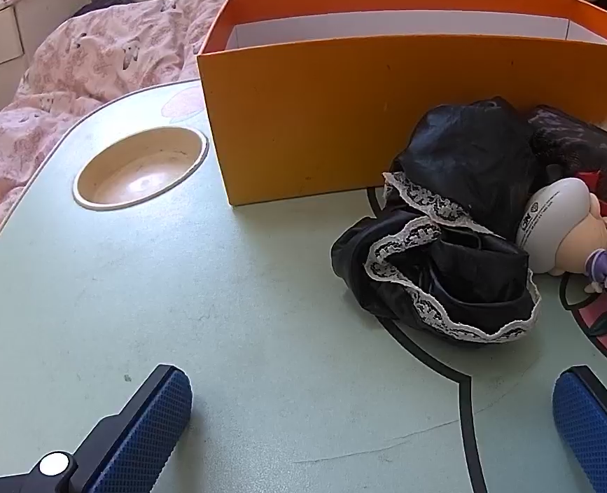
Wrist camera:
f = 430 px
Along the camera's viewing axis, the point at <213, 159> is 0.220 m out.
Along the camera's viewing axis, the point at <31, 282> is 0.171 m out.
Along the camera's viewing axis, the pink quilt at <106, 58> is 0.768 m out.
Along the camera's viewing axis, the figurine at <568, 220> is 0.124 m out.
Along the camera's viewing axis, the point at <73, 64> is 0.781 m out.
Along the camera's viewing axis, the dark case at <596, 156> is 0.131 m out.
